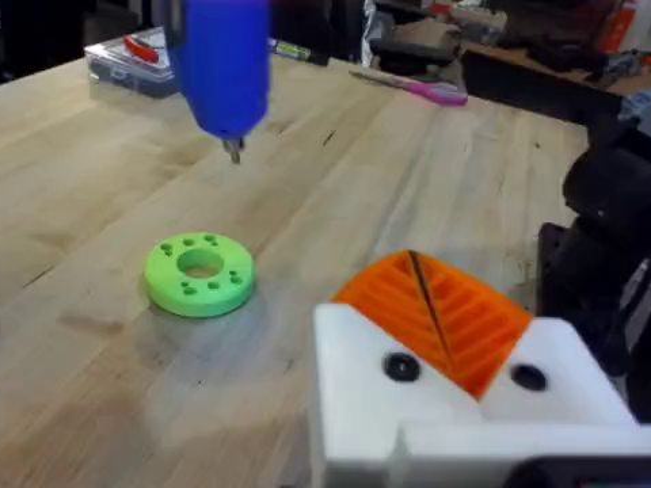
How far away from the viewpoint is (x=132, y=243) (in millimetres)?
428

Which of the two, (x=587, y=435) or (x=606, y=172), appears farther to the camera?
(x=606, y=172)

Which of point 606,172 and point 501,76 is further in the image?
point 501,76

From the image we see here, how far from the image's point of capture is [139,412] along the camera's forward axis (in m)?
0.303

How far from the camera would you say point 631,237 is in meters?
0.396

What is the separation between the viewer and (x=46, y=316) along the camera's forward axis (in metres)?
0.347

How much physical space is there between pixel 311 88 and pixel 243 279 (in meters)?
0.505

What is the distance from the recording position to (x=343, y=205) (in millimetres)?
541

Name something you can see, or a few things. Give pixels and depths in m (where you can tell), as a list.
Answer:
- pink pen (423, 90): 0.865 m
- screwdriver (223, 61)

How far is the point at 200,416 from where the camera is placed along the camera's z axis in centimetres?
30.9

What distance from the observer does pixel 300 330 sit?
38.5cm

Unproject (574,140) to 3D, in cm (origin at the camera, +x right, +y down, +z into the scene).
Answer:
(39.1, -16.4, 81.3)

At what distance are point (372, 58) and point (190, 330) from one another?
128.7 centimetres

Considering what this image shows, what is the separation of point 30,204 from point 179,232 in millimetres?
143

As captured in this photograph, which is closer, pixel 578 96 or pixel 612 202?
pixel 612 202

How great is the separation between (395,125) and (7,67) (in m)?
2.436

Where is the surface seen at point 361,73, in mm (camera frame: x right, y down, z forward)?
(64, -310, 910)

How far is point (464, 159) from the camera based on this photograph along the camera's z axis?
689mm
